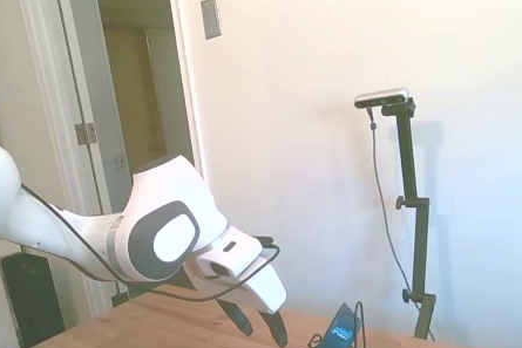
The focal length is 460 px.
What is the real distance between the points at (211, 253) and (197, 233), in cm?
5.2
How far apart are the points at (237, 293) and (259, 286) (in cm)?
6.7
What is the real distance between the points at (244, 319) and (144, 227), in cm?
30.8
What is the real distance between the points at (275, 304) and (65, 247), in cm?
29.5
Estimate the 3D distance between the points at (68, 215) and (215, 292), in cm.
26.0
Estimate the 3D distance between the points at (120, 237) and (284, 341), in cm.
32.1
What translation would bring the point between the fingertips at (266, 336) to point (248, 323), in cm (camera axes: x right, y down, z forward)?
-3.1, -1.6, 2.6
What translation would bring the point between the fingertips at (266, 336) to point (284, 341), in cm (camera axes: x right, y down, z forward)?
2.5, -0.2, -4.2
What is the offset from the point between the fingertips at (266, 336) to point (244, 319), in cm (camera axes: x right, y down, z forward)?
-3.7, -2.6, 2.1
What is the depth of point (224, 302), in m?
0.77
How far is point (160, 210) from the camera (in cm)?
58.3
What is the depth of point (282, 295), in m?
0.65
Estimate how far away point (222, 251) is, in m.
0.65
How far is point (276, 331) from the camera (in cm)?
71.4
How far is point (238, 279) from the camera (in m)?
0.63
